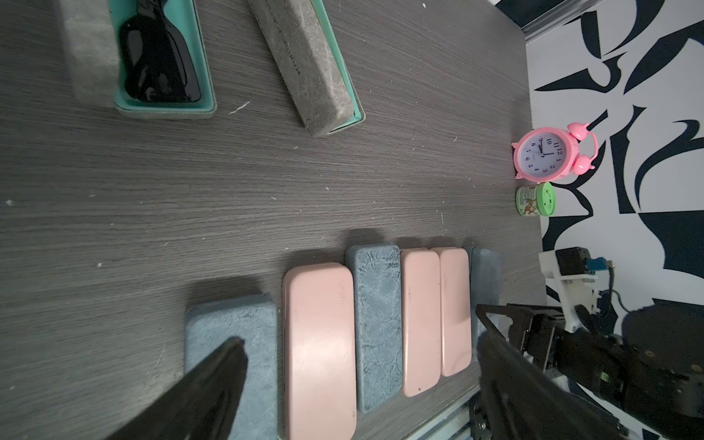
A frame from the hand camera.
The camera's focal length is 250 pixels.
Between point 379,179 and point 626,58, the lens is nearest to point 379,179.
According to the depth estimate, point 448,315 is 13.4 in from the camera.
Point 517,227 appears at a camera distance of 21.5 in.
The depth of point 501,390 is 3.0 in.
